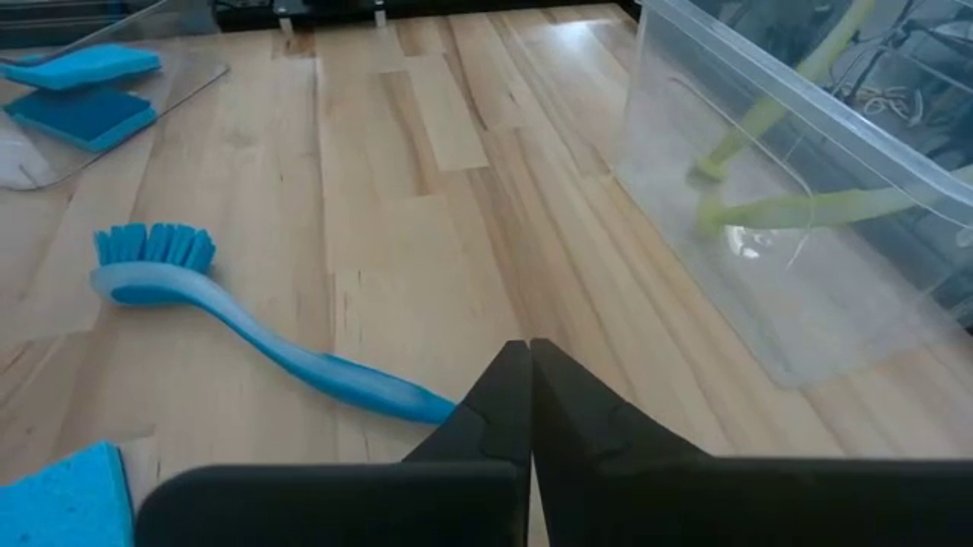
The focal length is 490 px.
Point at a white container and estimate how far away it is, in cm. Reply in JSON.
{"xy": [829, 265], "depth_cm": 23.7}
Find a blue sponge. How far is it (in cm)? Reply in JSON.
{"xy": [66, 508], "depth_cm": 21.6}
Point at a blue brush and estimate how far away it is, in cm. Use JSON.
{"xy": [149, 274], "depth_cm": 28.6}
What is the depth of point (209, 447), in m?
0.248
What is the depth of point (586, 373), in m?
0.086
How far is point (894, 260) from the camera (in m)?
0.205
